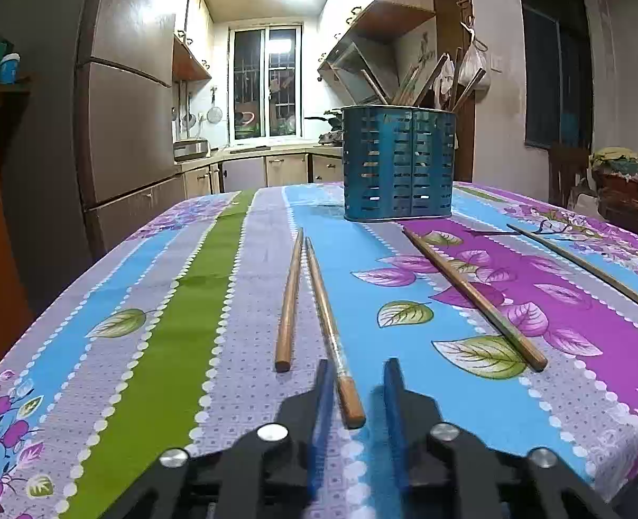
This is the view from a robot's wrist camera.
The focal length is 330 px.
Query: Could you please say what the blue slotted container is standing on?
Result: The table with the patterned cloth
Query: Depth of pixel (x=320, y=158) from the viewer?
Result: Roughly 222.1 centimetres
Query: Camera distance of pixel (x=445, y=160)?
Result: Roughly 36.1 centimetres
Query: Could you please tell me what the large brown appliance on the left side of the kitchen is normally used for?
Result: Keeping food cold
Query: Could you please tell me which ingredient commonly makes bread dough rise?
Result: Yeast
Query: What distance separates the slotted holder near (x=399, y=164) from the camera?
Result: Roughly 35.4 centimetres
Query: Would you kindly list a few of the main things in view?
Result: Sticks, slotted container, tablecloth, window, cabinets, gripper
